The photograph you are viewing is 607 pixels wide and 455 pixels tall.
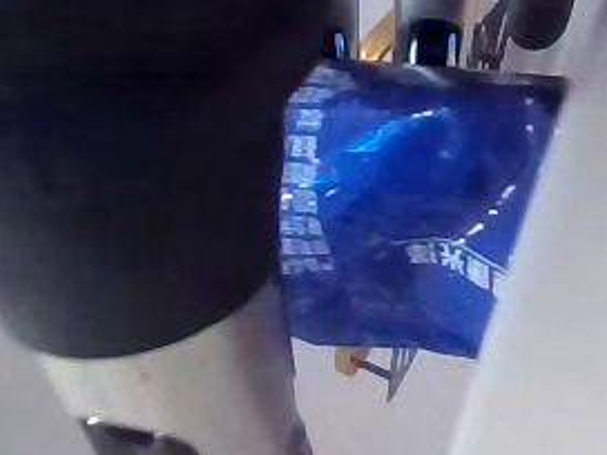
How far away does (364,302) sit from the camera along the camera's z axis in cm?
12.2

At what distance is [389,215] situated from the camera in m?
0.112

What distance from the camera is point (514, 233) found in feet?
0.325

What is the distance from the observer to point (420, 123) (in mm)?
108

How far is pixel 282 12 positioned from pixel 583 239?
4.5 cm

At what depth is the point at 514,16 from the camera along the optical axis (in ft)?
0.534

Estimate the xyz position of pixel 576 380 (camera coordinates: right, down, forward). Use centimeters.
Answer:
(3.3, 1.8, 8.0)

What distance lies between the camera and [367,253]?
117 millimetres

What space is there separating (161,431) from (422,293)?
62 mm

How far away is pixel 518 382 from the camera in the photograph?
84 millimetres

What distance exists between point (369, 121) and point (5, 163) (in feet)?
0.249

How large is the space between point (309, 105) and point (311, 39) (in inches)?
2.88

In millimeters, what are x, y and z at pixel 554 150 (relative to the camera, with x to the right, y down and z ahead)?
(30, -9, 79)

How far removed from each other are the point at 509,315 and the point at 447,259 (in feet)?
0.081

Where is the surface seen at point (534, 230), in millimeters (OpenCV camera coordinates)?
(28, 0, 81)

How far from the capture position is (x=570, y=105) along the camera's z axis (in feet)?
0.244

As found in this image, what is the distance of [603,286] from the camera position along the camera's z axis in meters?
0.076
